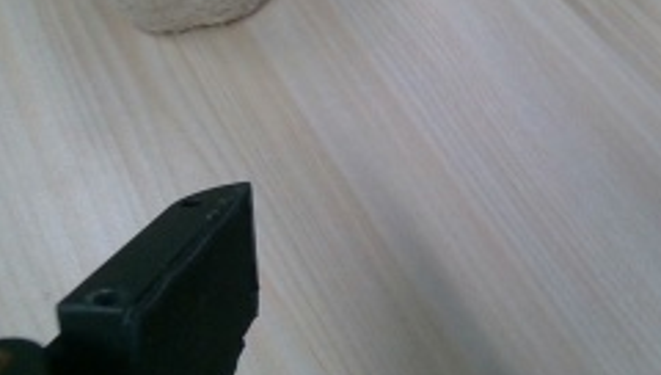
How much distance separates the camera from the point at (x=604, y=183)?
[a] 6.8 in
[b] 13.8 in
a
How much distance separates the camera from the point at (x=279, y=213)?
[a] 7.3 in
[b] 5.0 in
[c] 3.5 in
a
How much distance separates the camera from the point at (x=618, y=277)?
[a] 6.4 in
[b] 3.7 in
a
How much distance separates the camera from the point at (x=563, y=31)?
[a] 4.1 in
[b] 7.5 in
b
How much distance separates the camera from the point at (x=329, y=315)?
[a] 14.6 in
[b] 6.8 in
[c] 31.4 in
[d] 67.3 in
b
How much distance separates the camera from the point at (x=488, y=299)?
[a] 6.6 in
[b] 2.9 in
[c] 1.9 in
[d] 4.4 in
a
